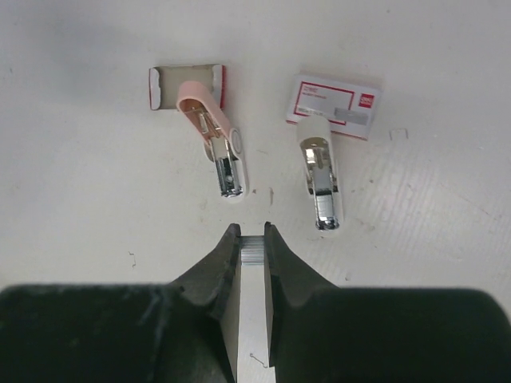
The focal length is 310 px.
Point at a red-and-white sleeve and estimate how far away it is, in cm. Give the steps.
Position in the image: (333, 106)
Endpoints: (291, 95), (374, 114)
Size in pixels = √((374 − 291)² + (114 − 95)²) = 85 px
Physical size ≈ 6.6 cm
Depth = focal length × physical size ÷ size in pixels = 310 × 6.6 ÷ 85 = 24.1 cm
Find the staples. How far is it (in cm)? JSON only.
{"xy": [252, 252], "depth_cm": 14.6}
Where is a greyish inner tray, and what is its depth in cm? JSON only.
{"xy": [172, 82], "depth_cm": 28.8}
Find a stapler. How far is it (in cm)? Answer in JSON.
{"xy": [218, 138], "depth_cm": 26.9}
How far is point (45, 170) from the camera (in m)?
0.344
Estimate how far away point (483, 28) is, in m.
0.222
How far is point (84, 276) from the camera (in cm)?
34.9
